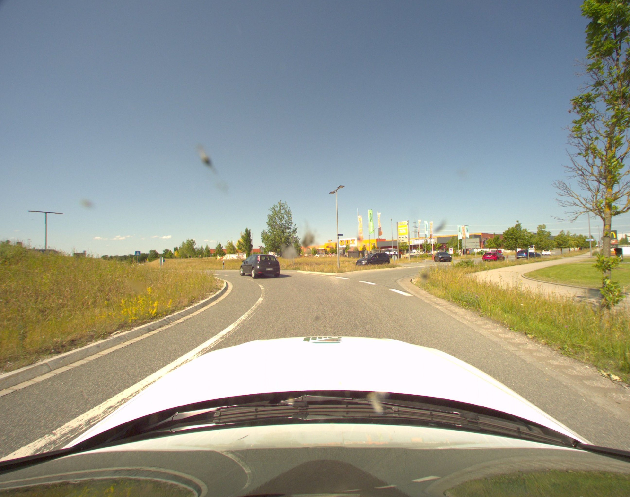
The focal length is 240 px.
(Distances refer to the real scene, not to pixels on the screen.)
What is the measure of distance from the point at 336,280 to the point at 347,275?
3426mm

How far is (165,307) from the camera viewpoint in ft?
18.3

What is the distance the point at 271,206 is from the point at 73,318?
1534 inches

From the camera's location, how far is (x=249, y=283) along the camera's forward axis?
11.4 meters

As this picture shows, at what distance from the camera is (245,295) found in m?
8.17

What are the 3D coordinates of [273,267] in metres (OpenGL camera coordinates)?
(-2.74, -1.19, -14.01)

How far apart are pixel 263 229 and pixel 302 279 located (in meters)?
30.8

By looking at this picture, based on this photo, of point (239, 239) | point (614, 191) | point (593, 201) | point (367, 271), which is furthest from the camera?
point (239, 239)

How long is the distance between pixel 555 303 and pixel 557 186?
2.38 meters

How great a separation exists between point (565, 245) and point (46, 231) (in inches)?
3293

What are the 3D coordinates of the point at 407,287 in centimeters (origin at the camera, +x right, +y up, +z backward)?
(366, -164, -976)

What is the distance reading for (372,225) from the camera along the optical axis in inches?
1696

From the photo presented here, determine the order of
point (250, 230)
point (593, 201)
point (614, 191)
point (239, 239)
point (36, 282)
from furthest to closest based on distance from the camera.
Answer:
1. point (239, 239)
2. point (250, 230)
3. point (36, 282)
4. point (593, 201)
5. point (614, 191)

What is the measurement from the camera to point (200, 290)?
24.6ft

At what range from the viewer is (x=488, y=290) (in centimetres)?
745

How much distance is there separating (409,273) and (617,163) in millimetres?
14640

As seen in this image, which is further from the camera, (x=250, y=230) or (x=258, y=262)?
(x=250, y=230)

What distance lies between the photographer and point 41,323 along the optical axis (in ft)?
15.1

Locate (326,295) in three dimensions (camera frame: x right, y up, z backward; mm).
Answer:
(231, -1638, -8001)

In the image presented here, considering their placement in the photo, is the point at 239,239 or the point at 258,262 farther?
the point at 239,239

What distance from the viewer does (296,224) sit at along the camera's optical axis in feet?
144

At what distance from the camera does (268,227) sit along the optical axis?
1666 inches

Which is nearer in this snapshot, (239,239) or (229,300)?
(229,300)
